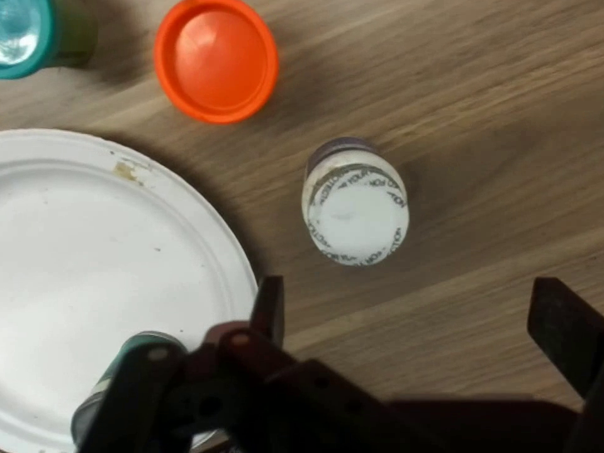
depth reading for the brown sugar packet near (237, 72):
no brown sugar packet visible
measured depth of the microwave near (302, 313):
not in view
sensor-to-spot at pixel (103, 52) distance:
24.4 centimetres
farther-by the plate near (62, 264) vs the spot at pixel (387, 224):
9.9 centimetres
